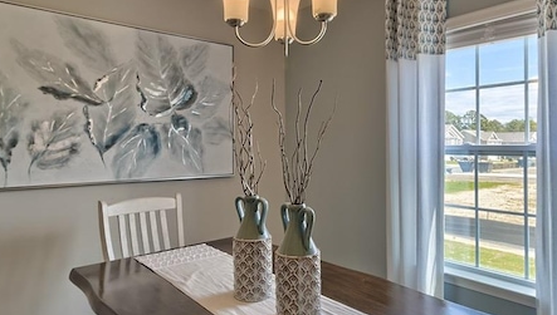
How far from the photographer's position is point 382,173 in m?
2.56

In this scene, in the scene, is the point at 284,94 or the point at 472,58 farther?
the point at 284,94

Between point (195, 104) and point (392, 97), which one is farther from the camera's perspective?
point (195, 104)

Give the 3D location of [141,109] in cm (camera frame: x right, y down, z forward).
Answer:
(-90, -31, 260)

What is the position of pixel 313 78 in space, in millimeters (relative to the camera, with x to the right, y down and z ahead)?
(286, -625, 3093)

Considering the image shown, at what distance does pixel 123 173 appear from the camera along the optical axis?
2.52m

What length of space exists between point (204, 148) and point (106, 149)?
672 millimetres

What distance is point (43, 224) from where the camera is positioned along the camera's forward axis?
89.8 inches

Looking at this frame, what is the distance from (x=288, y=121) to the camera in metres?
3.40

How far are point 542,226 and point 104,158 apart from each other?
245 centimetres

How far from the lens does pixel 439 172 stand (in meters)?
2.20

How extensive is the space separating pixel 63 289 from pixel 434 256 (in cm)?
225

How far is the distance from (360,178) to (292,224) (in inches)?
65.6

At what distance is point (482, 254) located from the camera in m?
2.14

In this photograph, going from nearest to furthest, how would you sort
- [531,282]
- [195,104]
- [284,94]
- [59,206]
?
[531,282] < [59,206] < [195,104] < [284,94]

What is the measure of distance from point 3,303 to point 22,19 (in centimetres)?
157

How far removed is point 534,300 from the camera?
5.97 ft

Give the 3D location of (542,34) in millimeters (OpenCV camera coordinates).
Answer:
(1198, -556, 1733)

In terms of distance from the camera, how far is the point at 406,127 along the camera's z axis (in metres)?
2.30

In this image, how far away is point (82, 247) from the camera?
241 cm

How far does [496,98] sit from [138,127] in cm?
218

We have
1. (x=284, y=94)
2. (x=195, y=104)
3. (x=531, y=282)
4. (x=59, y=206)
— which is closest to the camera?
(x=531, y=282)

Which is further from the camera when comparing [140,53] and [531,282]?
[140,53]
